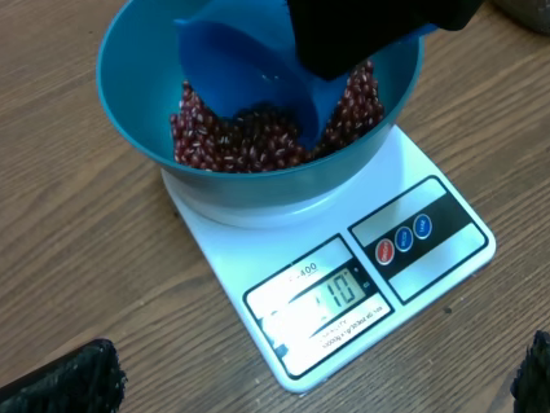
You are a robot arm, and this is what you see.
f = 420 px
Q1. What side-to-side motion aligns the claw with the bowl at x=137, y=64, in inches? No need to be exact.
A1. Measured left/right from the fingertips, the bowl at x=137, y=64 sits 4 in to the left.

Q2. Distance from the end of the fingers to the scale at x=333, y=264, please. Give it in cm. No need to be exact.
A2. The distance separating the scale at x=333, y=264 from the fingertips is 15 cm.

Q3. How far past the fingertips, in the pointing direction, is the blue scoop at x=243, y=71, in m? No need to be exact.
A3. The fingertips would draw even with the blue scoop at x=243, y=71 after a forward move of 0.15 m.

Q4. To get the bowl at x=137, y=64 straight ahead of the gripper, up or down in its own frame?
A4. In gripper coordinates, the vertical direction toward the bowl at x=137, y=64 is up.

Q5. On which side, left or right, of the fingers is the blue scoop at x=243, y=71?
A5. The lateral correction needed for the blue scoop at x=243, y=71 is to the left.

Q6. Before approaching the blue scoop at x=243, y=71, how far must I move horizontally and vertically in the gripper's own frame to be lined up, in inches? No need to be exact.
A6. The alignment correction needed for the blue scoop at x=243, y=71 in the gripper's frame is 2 in to the left and 2 in up.

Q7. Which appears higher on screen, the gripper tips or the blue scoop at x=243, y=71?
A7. The blue scoop at x=243, y=71 is higher in the frame.

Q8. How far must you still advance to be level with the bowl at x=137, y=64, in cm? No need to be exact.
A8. Counting only the direction the gripper points, the bowl at x=137, y=64 is ahead of the jaw tips by 18 cm.

